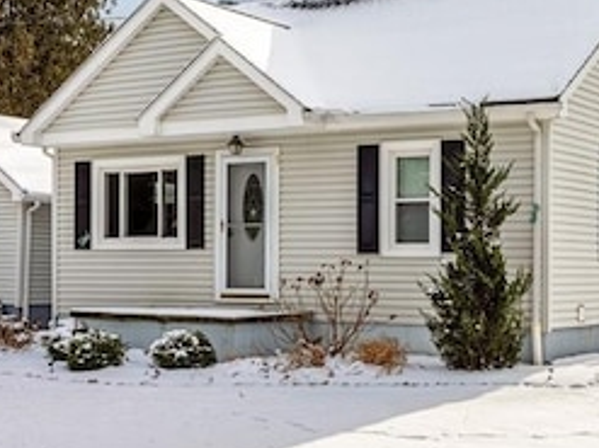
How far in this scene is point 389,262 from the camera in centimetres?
1419

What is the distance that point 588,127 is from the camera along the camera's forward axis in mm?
13975

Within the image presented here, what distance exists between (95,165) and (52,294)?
2896 mm

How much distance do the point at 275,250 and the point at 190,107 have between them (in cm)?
239

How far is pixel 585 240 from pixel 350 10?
21.1 ft

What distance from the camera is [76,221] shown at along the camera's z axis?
17.4 metres

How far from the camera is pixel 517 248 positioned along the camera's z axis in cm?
1323

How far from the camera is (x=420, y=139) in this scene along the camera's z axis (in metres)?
13.9

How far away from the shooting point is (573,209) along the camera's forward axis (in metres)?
13.6

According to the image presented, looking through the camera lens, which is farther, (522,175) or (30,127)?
(30,127)

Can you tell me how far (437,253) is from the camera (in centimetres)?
1373

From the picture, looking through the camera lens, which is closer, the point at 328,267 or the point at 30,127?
the point at 328,267

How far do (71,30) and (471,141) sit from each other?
69.2 feet

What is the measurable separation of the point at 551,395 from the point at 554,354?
279cm

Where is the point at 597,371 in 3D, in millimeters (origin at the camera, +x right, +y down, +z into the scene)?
(3523, 1759, 12256)

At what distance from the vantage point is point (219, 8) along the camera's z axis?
16.7m

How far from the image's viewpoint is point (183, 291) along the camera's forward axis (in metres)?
16.2

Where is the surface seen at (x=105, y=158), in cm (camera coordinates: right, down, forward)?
(-294, -101, 1715)

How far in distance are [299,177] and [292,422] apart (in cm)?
603

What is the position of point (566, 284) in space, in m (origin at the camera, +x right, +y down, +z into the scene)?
(3.45, 0.79, 13.48)
